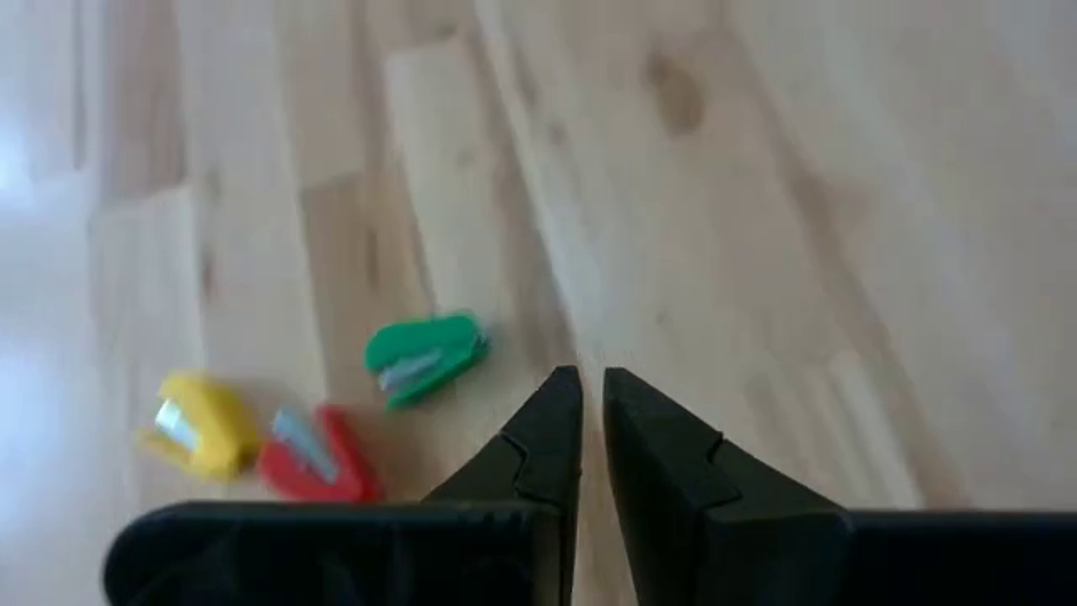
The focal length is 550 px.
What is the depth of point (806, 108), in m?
0.203
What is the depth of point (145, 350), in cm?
20.2
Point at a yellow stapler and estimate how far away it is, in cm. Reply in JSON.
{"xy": [204, 435], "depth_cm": 17.5}
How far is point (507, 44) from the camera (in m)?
0.223
